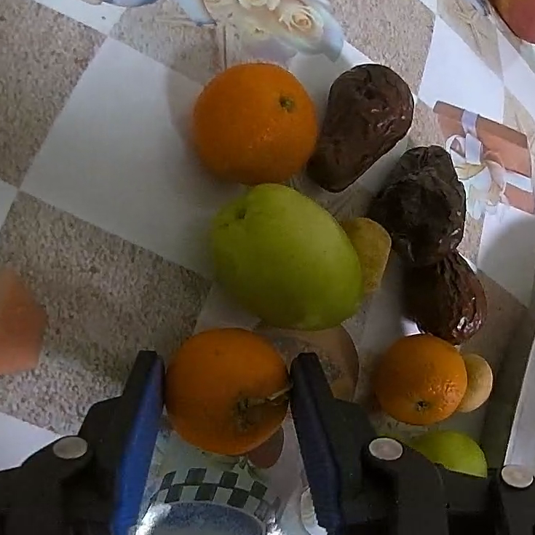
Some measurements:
(1) Find the real distance, not the image one, between the small orange at (256, 129) and the green fruit at (284, 257).
Solution: About 3.7 cm
(2) How much is the width of the green fruit at (284, 257)?
Solution: About 3.4 cm
(3) What's farther from the viewpoint: the small yellow fruit at (478, 369) or the green fruit at (284, 257)?
Solution: The small yellow fruit
